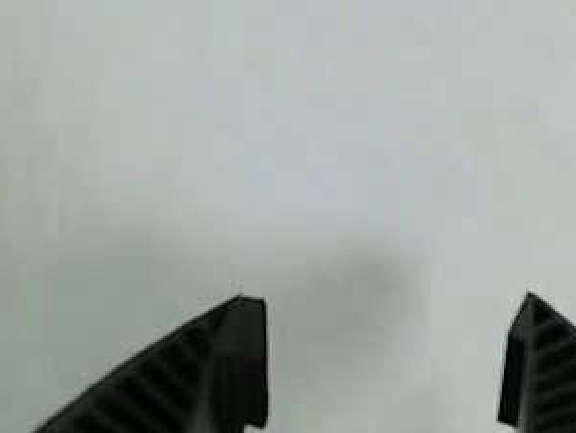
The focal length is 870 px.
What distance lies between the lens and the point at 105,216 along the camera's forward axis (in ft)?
0.55

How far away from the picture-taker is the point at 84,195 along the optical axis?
6.68 inches

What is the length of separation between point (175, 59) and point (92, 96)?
0.02 metres

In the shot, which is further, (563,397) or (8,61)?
(8,61)

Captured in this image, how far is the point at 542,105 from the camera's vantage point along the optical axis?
0.15 metres

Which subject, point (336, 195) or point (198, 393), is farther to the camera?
point (336, 195)

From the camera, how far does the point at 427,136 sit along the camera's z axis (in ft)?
0.51

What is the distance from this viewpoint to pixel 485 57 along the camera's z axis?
0.506 ft

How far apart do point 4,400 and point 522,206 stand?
0.10m

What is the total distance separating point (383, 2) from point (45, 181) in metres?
0.07

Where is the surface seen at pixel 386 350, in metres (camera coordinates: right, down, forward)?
(0.018, 0.024, 0.156)

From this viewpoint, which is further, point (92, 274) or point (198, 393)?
point (92, 274)

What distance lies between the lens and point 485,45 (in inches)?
6.08

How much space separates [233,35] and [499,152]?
0.05 meters

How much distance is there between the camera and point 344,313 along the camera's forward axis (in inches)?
6.23

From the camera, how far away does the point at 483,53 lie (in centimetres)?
15.4

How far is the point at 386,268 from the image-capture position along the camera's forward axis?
0.515 feet

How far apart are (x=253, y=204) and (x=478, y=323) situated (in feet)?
0.15

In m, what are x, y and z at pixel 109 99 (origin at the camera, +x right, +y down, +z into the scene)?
(-0.034, -0.023, 0.170)

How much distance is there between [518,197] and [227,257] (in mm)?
54

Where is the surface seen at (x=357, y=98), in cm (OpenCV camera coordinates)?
(1.3, -2.2, 15.9)
